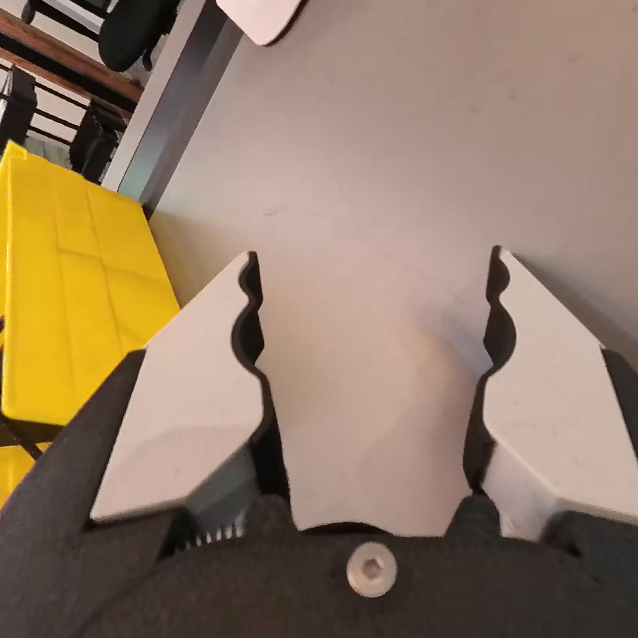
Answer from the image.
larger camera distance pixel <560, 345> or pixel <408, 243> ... pixel <408, 243>
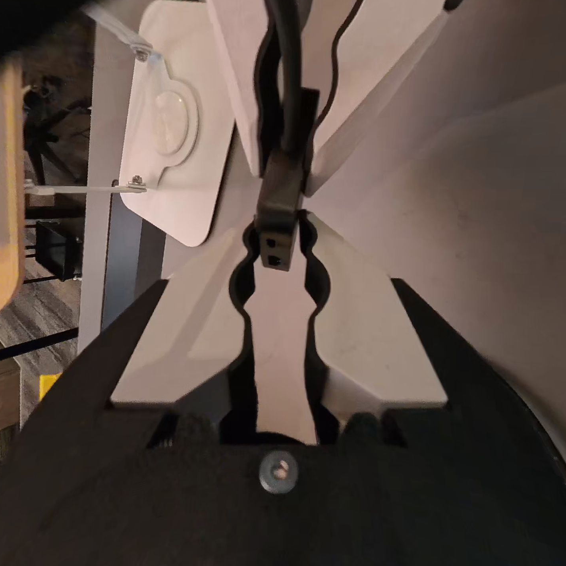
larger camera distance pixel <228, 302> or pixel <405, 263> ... pixel <405, 263>
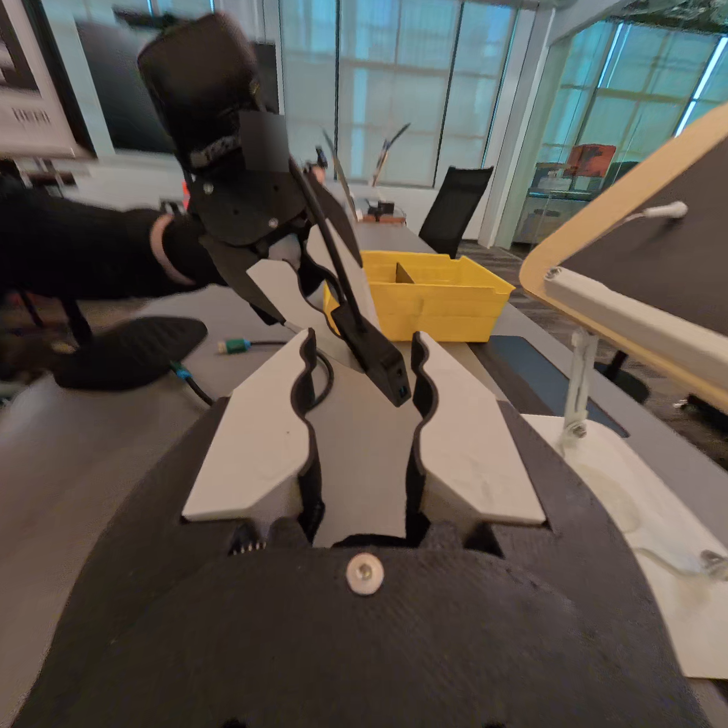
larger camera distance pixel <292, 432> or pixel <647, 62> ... pixel <647, 62>
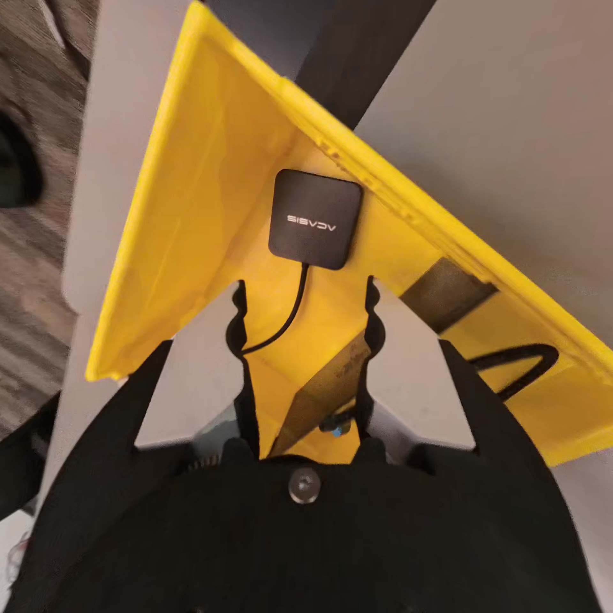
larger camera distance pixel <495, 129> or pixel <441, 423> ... pixel <495, 129>
